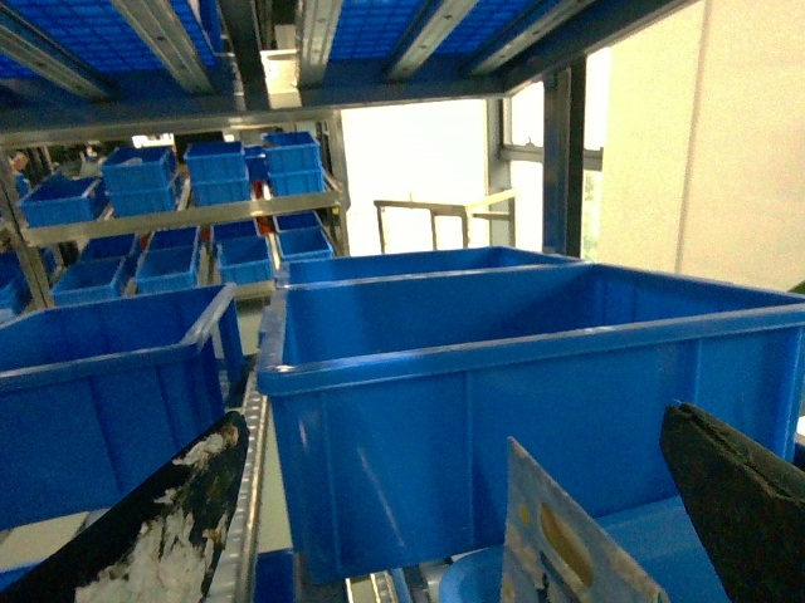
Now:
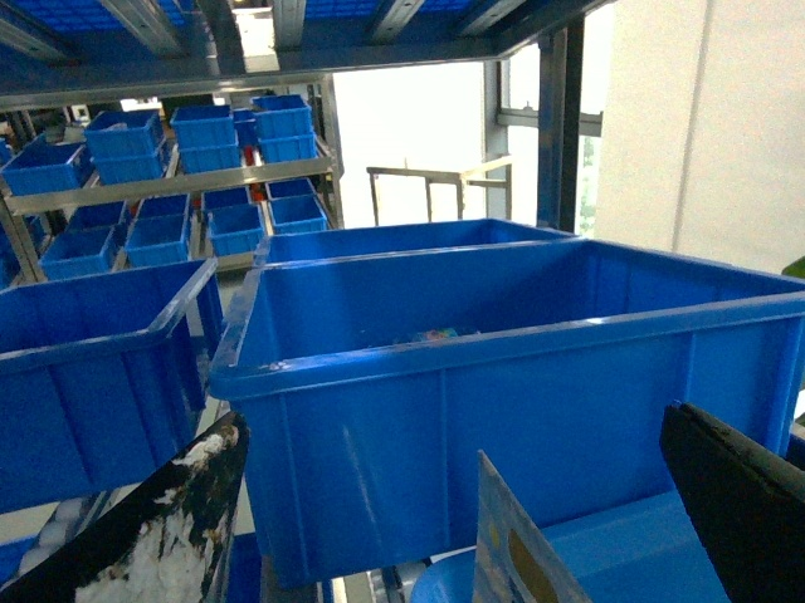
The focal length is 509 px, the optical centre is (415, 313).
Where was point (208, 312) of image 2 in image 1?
[227, 334]
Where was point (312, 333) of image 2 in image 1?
[331, 351]
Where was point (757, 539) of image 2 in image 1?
on the gripper
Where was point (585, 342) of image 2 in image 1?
[597, 347]
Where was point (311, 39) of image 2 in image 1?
[332, 78]
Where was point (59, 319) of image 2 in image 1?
[83, 341]
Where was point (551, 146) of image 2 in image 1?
[556, 179]
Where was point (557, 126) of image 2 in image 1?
[562, 160]
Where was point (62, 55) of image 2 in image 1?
[103, 93]
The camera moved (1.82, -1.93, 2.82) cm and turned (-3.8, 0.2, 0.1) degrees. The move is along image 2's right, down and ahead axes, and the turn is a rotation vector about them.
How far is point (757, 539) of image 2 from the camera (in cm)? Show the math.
Match in image 1: it moves with the camera, so can't triangulate
Depth ≈ 7.8 cm
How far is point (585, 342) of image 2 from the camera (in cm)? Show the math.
Match in image 1: (597, 347)
Lens distortion: small
Without the rotation = (597, 347) rotated by (3.8, -0.2, -0.1) degrees = (595, 313)
Disparity in y = 313 − 342 = -29 px
Pixels from centre = 313 − 313 = 0 px
Depth = (focal length × move down − pixels from centre × move ahead) / disparity = (509 × (-1.93) − 0 × 2.82) / (-29) = (-982.37 − 0) / (-29) = -982.37 / (-29) = 33.9 cm
